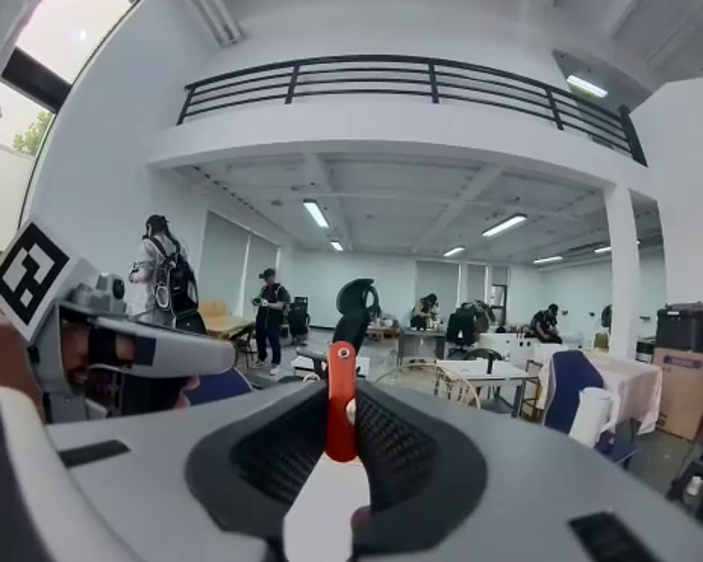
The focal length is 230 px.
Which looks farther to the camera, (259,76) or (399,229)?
(399,229)

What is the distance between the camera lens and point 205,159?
2.071 m

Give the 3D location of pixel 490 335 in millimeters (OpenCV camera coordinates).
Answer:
(3068, 1223, 4605)

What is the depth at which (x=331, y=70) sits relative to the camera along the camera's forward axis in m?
2.002

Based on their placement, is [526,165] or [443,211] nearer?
[526,165]

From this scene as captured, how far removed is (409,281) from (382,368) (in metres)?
2.239

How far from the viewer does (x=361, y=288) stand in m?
1.065

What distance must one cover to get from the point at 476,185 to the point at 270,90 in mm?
2760

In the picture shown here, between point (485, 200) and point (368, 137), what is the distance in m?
2.453

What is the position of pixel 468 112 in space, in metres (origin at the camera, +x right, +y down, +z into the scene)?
(1.101, -1.548, 1.698)

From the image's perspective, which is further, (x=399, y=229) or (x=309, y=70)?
(x=399, y=229)

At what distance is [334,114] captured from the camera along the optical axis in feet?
5.924

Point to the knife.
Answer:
[340, 411]

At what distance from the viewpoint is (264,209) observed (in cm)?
453.4

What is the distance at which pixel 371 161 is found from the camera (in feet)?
8.408

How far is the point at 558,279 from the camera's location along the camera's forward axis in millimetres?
4628

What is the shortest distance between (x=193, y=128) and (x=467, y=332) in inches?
234.41

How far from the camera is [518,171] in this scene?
2314 millimetres
